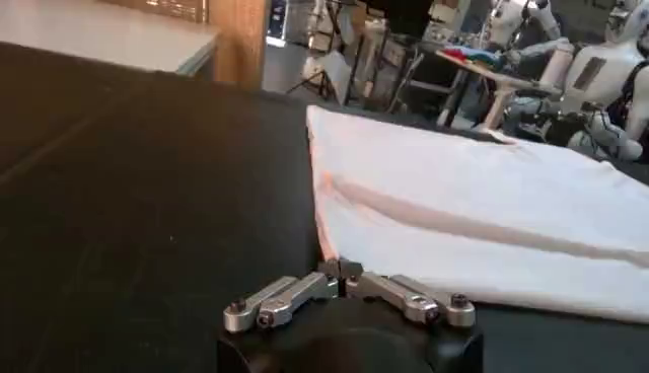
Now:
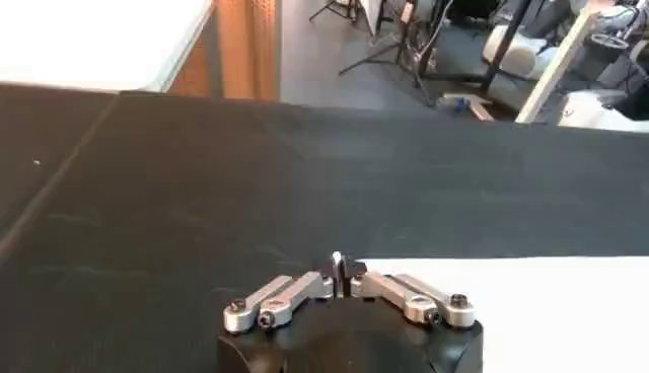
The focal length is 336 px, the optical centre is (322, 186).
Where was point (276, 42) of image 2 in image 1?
[258, 82]
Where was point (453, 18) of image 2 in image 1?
[410, 105]
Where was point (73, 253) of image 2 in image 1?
[135, 122]
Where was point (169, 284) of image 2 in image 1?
[192, 139]
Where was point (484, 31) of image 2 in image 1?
[436, 115]
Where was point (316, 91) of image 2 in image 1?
hidden
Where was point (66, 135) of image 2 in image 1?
[123, 82]
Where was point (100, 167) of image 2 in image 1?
[146, 97]
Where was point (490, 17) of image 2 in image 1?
[440, 107]
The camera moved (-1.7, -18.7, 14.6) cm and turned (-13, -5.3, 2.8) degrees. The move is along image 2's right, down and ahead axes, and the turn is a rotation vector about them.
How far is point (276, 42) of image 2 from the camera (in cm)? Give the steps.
In image 1: (258, 82)
Lens distortion: small
Without the rotation = (258, 82) rotated by (13, 5.3, -2.8) degrees = (278, -4)
Parallax in y = -4 - 42 = -46 px
Pixels from centre = -4 - 186 = -190 px
Depth = (focal length × move down - pixels from centre × move ahead) / parallax = (336 × (-18.7) - (-190) × 14.6) / (-46) = (-6283.2 - (-2774)) / (-46) = -3509.2 / (-46) = 76.3 cm
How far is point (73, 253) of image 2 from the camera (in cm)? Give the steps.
In image 1: (135, 122)
Lens distortion: small
Without the rotation = (135, 122) rotated by (13, 5.3, -2.8) degrees = (158, 52)
Parallax in y = 52 - 253 = -201 px
Pixels from centre = 52 - 186 = -134 px
Depth = (focal length × move down - pixels from centre × move ahead) / parallax = (336 × (-18.7) - (-134) × 14.6) / (-201) = (-6283.2 - (-1956.4)) / (-201) = -4326.8 / (-201) = 21.5 cm
